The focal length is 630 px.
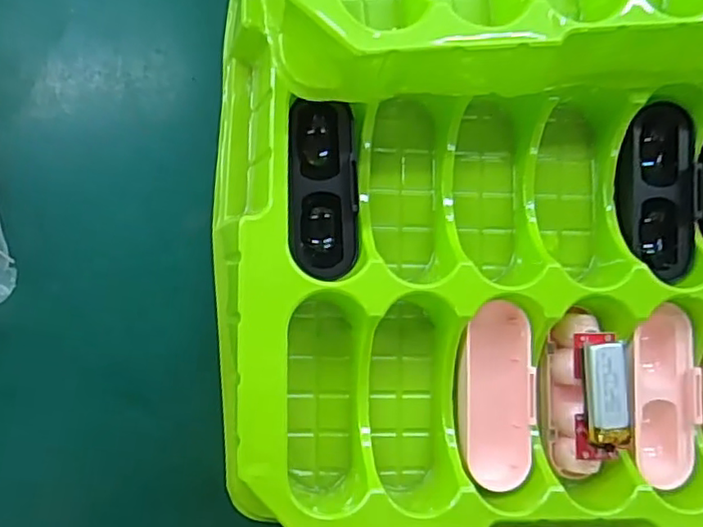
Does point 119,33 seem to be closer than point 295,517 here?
No

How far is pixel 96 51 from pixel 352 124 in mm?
97

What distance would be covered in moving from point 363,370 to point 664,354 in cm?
11.2

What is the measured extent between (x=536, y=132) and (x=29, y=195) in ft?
0.596

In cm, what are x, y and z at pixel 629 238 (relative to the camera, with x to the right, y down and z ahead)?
(10.0, -0.9, 24.2)

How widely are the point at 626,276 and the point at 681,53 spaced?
74 mm

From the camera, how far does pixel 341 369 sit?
22.9 cm

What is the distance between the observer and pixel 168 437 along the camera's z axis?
0.746 ft

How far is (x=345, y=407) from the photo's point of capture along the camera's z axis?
0.228 metres

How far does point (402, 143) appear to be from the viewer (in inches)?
9.41

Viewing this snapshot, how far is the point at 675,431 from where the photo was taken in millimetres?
241

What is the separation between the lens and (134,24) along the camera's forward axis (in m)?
0.227

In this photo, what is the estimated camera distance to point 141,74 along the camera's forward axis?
0.742 feet

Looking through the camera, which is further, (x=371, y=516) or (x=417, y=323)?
(x=417, y=323)

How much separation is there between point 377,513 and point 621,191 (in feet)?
0.483

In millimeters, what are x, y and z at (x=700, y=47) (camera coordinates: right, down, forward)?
(109, -68, 217)

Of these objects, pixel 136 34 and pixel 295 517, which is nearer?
pixel 295 517

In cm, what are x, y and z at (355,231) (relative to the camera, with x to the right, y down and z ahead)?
(0.1, -1.1, 22.3)

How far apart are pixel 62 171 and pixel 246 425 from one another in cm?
11.0

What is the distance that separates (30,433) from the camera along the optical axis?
0.217 m

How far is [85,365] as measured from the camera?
220 millimetres
